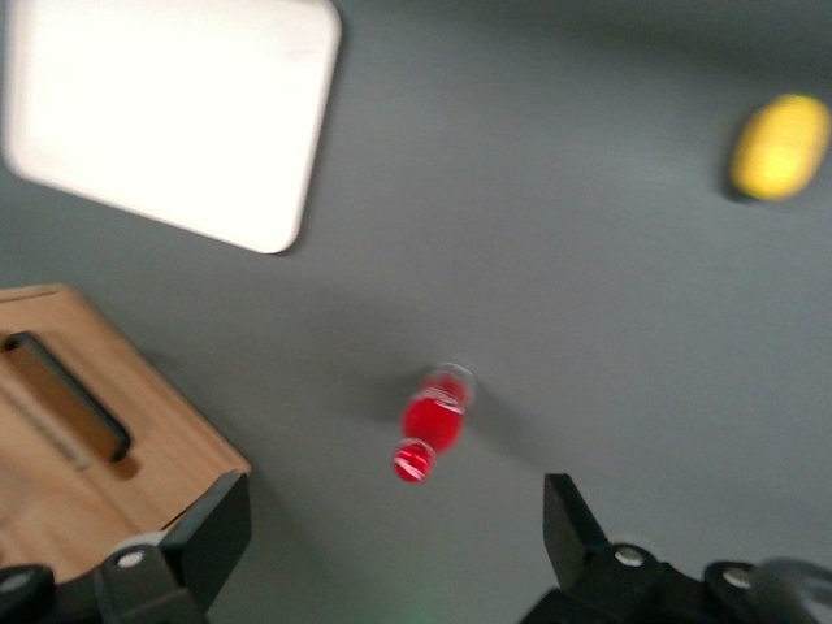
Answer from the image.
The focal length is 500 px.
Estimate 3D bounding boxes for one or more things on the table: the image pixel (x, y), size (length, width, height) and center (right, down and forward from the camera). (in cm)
- red bottle: [432, 423], [5.0, 3.8, 19.1], [2.2, 9.1, 47.3] cm

